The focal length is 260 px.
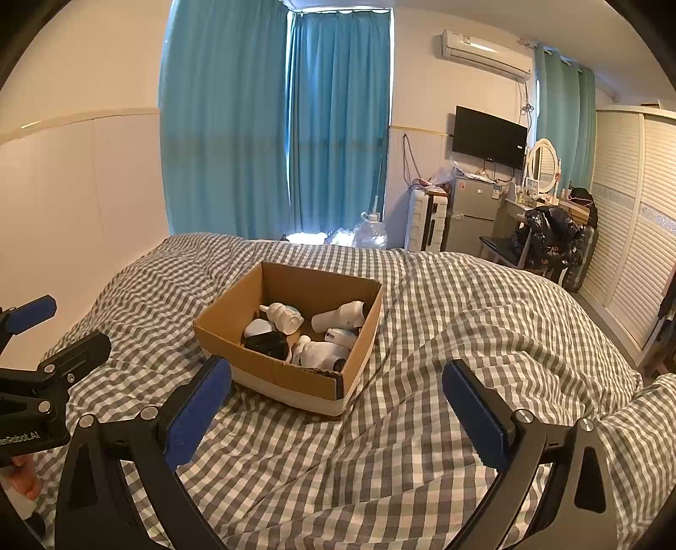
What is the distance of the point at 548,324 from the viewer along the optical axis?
1.099ft

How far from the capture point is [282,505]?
0.18 m

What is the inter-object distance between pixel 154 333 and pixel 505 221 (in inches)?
96.62

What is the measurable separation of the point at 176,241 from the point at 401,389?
2.768 ft

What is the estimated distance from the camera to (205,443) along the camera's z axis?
0.23 meters

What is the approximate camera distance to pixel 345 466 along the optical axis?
8.54 inches

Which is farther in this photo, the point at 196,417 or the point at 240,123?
the point at 240,123

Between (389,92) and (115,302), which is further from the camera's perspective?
(389,92)

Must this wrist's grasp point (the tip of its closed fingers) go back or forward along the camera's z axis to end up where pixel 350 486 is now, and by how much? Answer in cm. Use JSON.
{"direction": "forward", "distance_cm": 5.8}

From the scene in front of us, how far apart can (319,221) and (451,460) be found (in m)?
2.51

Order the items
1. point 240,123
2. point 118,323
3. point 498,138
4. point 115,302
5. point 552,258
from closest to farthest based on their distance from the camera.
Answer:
point 118,323
point 115,302
point 552,258
point 240,123
point 498,138

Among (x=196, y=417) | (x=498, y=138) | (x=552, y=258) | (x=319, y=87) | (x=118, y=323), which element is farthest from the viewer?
(x=319, y=87)

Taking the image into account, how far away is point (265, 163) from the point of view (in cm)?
184.6

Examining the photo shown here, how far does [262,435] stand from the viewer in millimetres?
278

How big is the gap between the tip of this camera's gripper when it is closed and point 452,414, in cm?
17.2

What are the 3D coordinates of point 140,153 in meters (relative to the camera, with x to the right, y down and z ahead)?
(-0.719, -0.475, 0.651)

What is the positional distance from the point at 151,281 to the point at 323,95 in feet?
7.58

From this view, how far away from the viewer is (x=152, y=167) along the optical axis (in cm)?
73.9

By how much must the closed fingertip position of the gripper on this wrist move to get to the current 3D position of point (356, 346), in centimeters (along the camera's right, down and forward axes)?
(2.0, 3.3, 15.6)

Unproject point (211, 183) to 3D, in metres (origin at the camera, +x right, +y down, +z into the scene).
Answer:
(-0.701, -0.553, 1.238)

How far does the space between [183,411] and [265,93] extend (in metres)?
2.21

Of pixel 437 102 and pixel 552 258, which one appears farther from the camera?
pixel 437 102

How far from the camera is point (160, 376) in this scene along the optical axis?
0.902 ft

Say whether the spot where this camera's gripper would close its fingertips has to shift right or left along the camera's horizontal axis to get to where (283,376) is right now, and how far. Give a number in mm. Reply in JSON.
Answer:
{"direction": "left", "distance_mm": 63}

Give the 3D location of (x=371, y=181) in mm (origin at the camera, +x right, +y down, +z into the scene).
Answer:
(312, -961, 2301)

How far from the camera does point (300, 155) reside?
7.381ft

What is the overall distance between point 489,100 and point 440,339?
8.075ft
